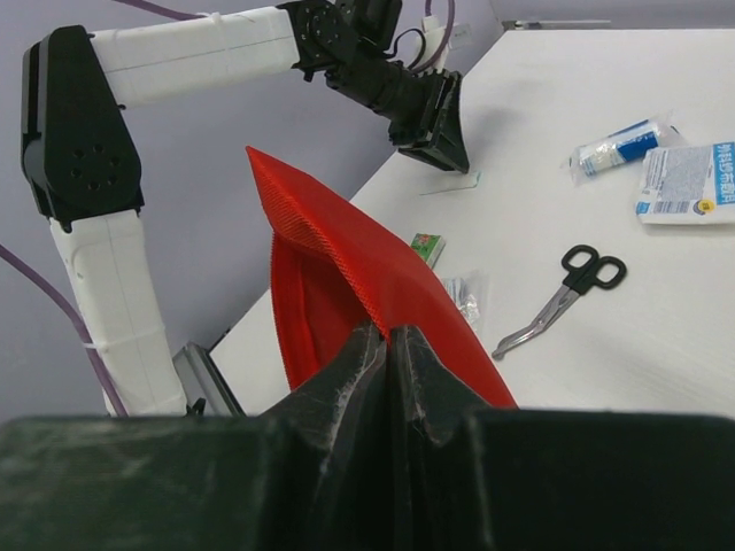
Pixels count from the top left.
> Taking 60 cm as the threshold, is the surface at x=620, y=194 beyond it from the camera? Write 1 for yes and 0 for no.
0
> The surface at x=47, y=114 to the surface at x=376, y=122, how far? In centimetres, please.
about 52 cm
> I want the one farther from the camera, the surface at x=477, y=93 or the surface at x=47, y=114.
the surface at x=477, y=93
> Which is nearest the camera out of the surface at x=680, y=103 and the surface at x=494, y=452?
the surface at x=494, y=452
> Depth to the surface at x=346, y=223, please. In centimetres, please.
about 19 cm
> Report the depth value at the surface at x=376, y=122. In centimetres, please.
about 80 cm
